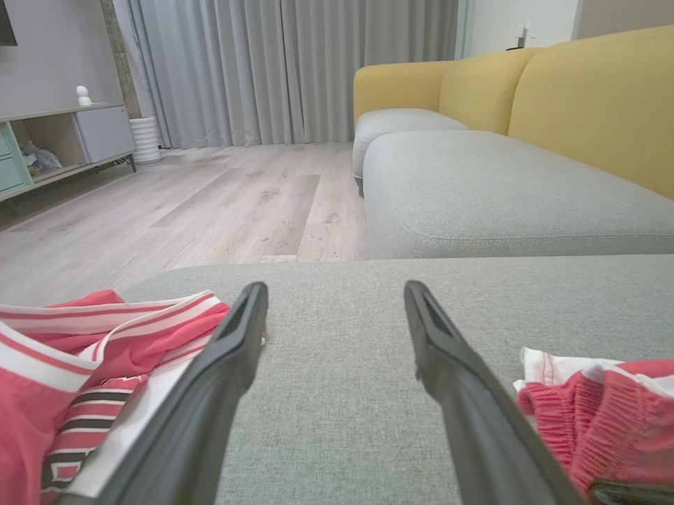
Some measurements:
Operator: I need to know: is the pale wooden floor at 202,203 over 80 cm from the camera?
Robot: Yes
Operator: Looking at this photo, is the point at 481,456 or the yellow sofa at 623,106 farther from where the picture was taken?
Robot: yellow sofa at 623,106
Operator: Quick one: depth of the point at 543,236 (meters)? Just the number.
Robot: 0.546
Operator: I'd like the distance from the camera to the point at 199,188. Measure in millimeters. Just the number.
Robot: 2156
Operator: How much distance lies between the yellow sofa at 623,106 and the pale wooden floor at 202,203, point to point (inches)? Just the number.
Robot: 69.7
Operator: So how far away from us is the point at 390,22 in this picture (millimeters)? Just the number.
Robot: 3159
